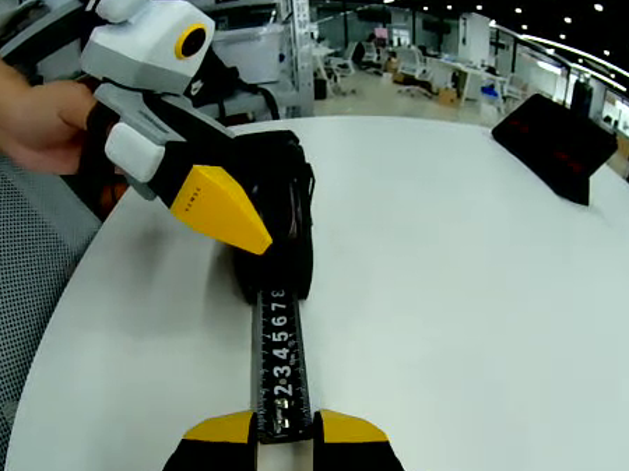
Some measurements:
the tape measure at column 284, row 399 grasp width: 21 mm
